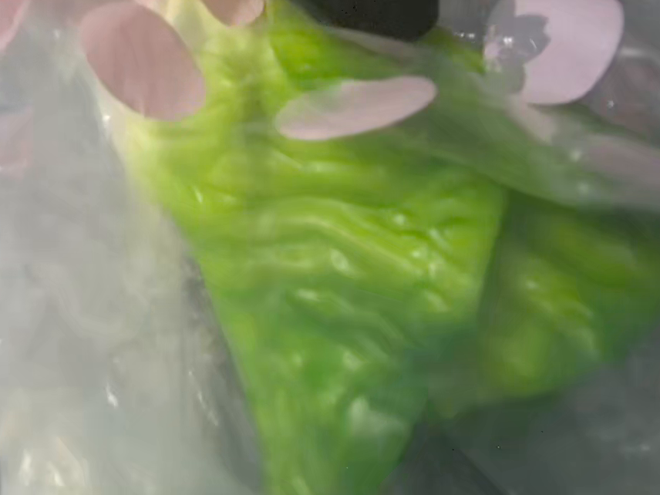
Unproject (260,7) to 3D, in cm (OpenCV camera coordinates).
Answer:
(-1.6, -5.1, 11.1)

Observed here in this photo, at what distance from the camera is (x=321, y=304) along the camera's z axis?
110 mm

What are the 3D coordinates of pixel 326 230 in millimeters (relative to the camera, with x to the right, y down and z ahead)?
(-2, -4, 109)

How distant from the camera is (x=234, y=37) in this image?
0.111 m

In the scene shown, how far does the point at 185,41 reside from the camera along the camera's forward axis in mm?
110

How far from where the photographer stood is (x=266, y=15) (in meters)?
0.111

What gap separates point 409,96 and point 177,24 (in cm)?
5.4

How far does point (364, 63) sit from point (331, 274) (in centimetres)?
4.3

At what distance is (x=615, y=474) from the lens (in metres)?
0.159

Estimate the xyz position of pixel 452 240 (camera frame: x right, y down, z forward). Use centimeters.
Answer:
(2.2, -0.2, 11.2)

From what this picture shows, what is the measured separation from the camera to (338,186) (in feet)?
0.360

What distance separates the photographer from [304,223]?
10.9 centimetres

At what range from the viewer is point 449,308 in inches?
4.32

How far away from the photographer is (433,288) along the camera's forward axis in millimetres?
109

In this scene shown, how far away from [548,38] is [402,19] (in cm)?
3.1

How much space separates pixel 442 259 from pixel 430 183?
15 millimetres
